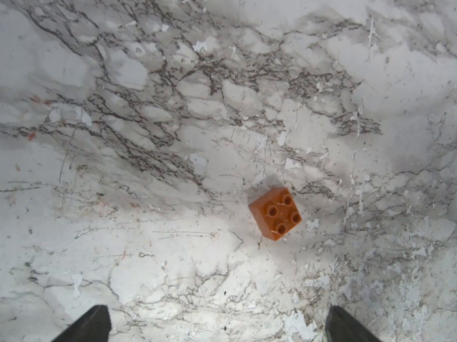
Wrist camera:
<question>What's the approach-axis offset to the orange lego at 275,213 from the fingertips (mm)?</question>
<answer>88</answer>
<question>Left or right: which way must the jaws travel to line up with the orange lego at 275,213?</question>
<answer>right</answer>
